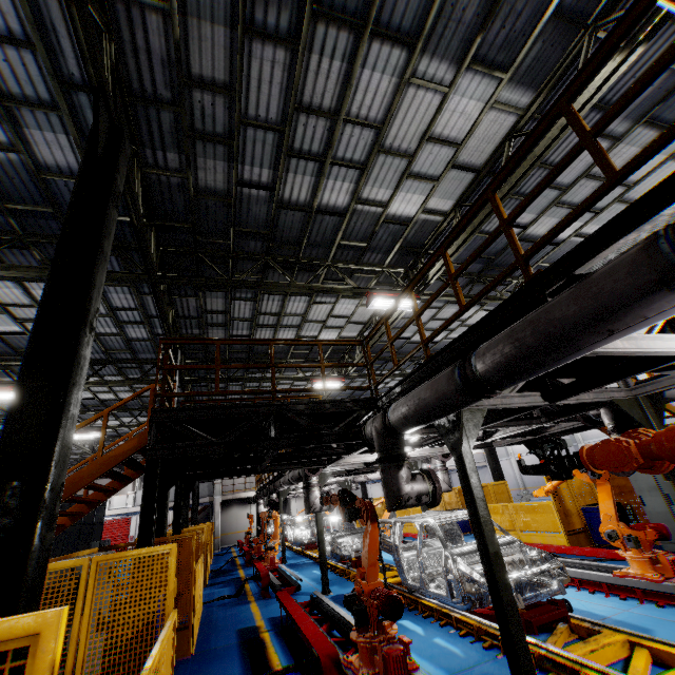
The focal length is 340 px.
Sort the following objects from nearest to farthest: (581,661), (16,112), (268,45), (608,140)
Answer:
(581,661)
(268,45)
(16,112)
(608,140)

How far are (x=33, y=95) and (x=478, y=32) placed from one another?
7505 millimetres

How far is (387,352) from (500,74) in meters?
13.2

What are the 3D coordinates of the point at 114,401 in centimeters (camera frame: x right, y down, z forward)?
(-1268, 363, 1919)

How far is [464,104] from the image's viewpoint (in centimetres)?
673

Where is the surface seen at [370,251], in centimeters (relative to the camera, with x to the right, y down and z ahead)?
(102, -265, 1040)

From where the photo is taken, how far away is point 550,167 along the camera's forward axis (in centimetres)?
831

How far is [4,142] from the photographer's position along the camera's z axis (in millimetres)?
6230

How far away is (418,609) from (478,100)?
1103cm

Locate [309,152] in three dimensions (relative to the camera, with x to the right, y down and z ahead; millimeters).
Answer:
(-596, -3948, 7199)

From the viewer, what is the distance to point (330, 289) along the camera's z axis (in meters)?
9.98

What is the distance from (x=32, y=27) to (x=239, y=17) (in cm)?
295

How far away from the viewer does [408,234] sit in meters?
9.94

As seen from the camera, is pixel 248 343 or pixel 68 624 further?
pixel 248 343

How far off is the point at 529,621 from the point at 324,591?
661 cm

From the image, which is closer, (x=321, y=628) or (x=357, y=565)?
(x=321, y=628)

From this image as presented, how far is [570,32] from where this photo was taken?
5.84 meters

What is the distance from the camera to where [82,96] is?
574cm

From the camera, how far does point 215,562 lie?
21109mm

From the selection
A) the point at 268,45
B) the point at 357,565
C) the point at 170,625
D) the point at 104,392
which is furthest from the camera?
the point at 104,392

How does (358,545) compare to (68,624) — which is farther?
(358,545)

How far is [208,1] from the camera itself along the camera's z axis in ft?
16.1

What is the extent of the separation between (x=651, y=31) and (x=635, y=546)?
877 centimetres
